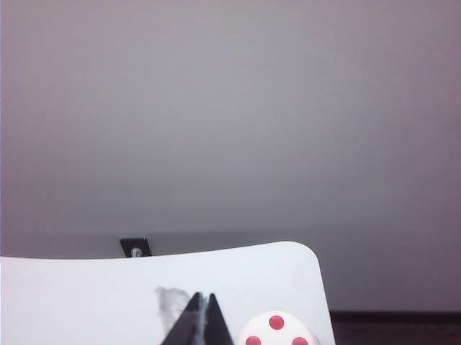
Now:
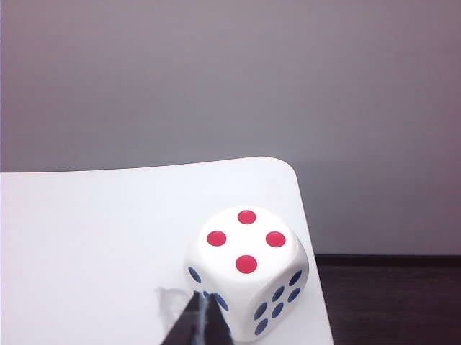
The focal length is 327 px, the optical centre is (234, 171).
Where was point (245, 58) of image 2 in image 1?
[270, 143]
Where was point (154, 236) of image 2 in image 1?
hidden
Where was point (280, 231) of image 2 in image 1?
[303, 337]
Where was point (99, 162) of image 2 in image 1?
[143, 229]
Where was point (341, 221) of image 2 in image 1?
[369, 280]
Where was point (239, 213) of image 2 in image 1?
[270, 318]
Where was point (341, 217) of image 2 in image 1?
[368, 277]
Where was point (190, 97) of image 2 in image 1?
[223, 175]
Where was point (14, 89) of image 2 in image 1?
[75, 172]
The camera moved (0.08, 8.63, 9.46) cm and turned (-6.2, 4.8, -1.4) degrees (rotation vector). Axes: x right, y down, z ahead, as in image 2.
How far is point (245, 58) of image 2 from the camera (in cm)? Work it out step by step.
Match in image 1: (270, 143)
Lens distortion: small
With the camera's turn undone = (270, 143) rotated by (6.2, -4.8, 1.4) degrees = (244, 108)
Shift in y = 108 - 58 = 50 px
Pixels from centre = 108 - 171 = -63 px
Depth = (focal length * move down - pixels from centre * move ahead) / shift = (327 * 8.63 - (-63) * 9.46) / 50 = (2822.01 - (-595.98)) / 50 = 3417.99 / 50 = 68.4 cm
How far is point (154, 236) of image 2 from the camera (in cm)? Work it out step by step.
Match in image 1: hidden, so can't triangulate
Depth by eye ≈ 37.5 cm
